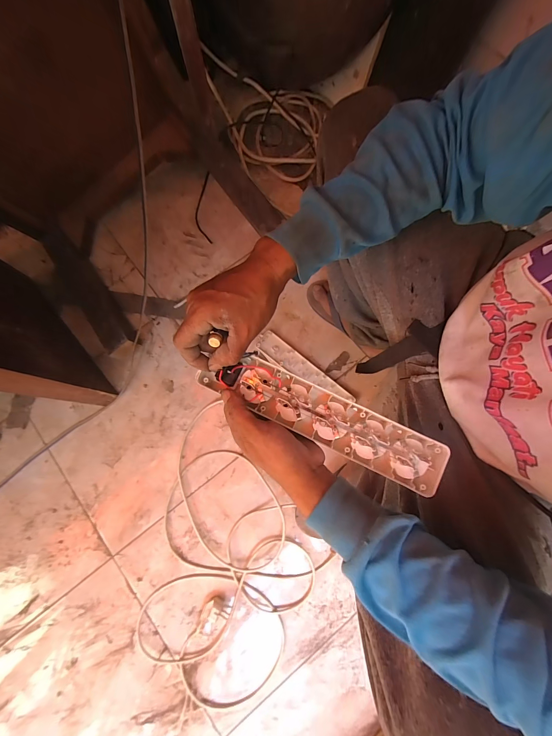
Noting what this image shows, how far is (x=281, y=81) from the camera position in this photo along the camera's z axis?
972mm

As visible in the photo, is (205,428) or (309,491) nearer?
(309,491)

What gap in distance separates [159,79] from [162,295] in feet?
1.447

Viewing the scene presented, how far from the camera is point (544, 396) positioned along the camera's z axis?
246mm

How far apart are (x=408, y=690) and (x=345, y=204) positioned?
43.6 centimetres

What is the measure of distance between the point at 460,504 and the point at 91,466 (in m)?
0.718

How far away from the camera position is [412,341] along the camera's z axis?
15.19 inches

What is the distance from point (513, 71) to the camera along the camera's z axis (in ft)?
0.734

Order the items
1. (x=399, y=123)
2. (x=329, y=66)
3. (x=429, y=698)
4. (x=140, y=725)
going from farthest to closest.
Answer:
(x=329, y=66) > (x=140, y=725) > (x=399, y=123) > (x=429, y=698)

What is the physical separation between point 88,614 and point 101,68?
112.5cm

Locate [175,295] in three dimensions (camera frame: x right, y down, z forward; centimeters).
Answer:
(-25.9, -18.7, 75.3)

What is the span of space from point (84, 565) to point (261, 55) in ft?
4.797

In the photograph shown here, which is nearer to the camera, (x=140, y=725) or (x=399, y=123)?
(x=399, y=123)

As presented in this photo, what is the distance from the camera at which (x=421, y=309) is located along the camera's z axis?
14.83 inches

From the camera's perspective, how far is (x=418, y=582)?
0.750ft

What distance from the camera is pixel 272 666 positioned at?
23.16 inches

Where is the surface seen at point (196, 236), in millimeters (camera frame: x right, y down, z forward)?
(-215, -357, 789)

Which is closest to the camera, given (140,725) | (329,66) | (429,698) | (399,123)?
(429,698)

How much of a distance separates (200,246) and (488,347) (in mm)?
702

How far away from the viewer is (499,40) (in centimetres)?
62.5

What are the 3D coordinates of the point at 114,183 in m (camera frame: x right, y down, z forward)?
(-0.426, -0.485, 0.768)

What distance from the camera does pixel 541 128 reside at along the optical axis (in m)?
0.219

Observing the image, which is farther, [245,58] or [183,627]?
[245,58]
